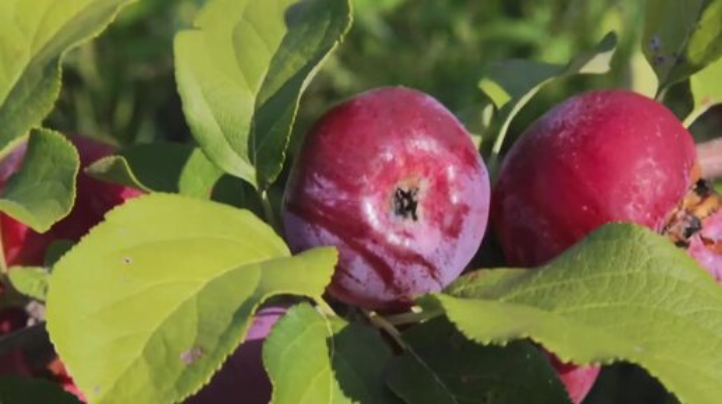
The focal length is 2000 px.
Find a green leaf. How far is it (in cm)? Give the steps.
Location: (167, 294)
Endpoints: (55, 344), (332, 249)
Apparent size = sqrt((332 - 55)^2 + (344 - 249)^2) = 293 px
Physical size: about 7.6 cm
Distance = focal length * physical size / apparent size = 2000 * 7.6 / 293 = 51.9 cm
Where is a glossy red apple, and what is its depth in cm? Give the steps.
Location: (595, 182)
Endpoints: (522, 266), (662, 106)
Apparent size = sqrt((662 - 522)^2 + (266 - 106)^2) = 213 px
Physical size: about 6.3 cm
Distance = focal length * physical size / apparent size = 2000 * 6.3 / 213 = 59.2 cm
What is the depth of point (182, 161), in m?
0.64
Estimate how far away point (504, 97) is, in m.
0.66
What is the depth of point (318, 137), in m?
0.57
